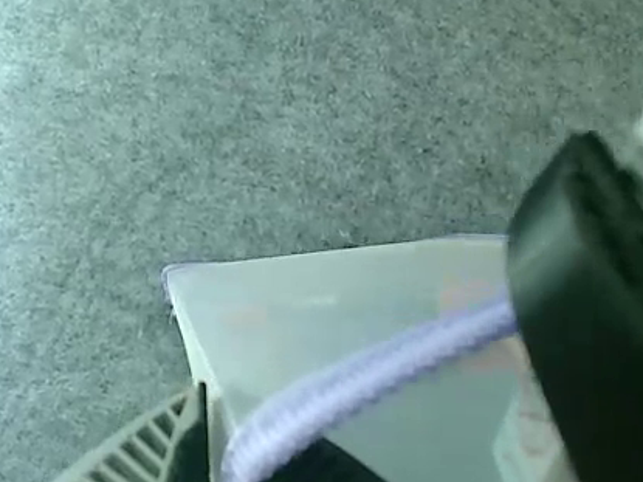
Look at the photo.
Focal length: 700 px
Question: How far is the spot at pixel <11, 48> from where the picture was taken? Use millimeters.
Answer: 298 mm

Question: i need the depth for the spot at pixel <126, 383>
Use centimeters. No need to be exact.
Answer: 27 cm

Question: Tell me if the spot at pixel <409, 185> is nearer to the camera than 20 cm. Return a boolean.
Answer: false

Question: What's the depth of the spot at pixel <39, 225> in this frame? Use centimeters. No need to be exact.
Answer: 28 cm

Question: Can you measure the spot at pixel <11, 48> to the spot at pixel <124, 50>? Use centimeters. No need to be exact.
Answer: 5 cm

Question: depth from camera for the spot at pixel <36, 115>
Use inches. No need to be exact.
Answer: 12 in

